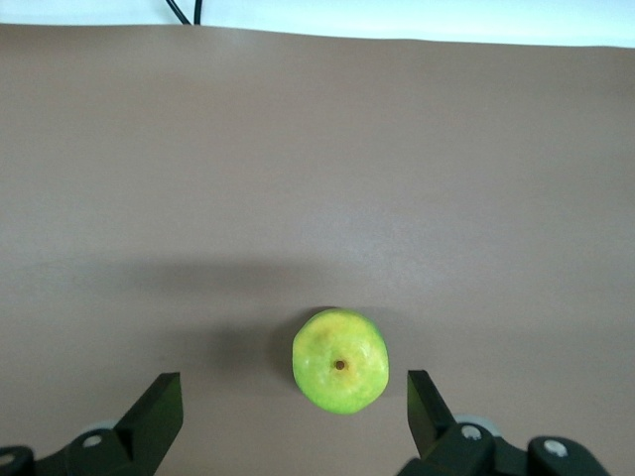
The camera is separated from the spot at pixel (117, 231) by 36 cm.
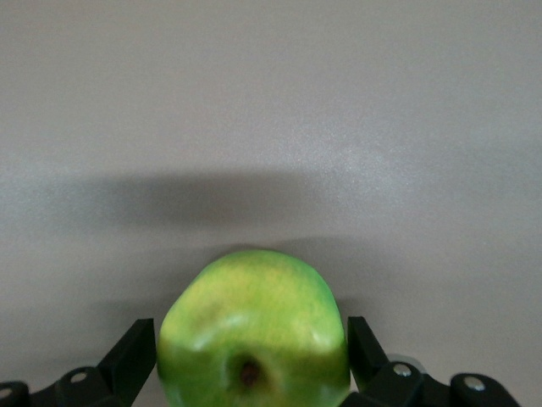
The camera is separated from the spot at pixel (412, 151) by 18 cm.
